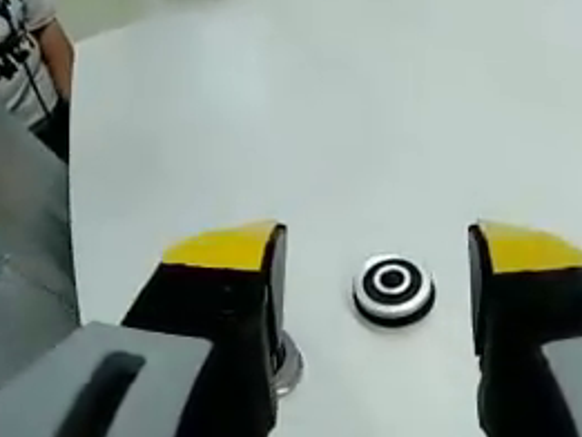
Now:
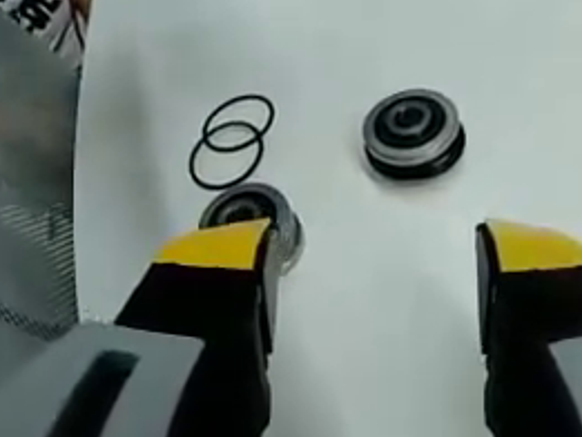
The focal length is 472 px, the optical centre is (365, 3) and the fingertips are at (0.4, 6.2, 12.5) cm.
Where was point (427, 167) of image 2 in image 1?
[408, 318]
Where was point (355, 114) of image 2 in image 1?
[345, 265]
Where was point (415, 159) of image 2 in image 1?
[399, 313]
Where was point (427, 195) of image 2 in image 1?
[408, 339]
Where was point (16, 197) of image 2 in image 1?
[5, 272]
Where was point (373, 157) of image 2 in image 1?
[362, 307]
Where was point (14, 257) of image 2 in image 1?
[7, 337]
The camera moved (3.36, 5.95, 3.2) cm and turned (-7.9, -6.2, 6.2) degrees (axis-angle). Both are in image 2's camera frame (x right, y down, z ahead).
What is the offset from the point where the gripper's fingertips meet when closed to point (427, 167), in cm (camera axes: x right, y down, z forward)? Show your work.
Same point in image 1: (408, 318)
Lens distortion: too large to triangulate
Depth ~ 18.0 cm
Right of the camera ~ 2.5 cm
Down from the camera ~ 6.6 cm
From the fingertips = (right, down, depth) - fingertips = (2.5, 6.6, 18.0) - (0.4, 6.2, 12.5) = (2.1, 0.4, 5.5) cm
If I closed now, would that point be between the fingertips? no
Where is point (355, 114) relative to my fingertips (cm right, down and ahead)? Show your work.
Same point in image 1: (345, 265)
Lens distortion: too large to triangulate
Depth ~ 23.3 cm
Right of the camera = (x - centre x) * depth / focal length = (355 - 365) * 23.3 / 472 = -0.5 cm
Down from the camera = (y - centre y) * depth / focal length = (114 - 3) * 23.3 / 472 = 5.5 cm
From the fingertips = (right, down, depth) - fingertips = (-0.5, 5.5, 23.3) - (0.4, 6.2, 12.5) = (-0.9, -0.7, 10.8) cm
If I closed now, would that point be between the fingertips? no
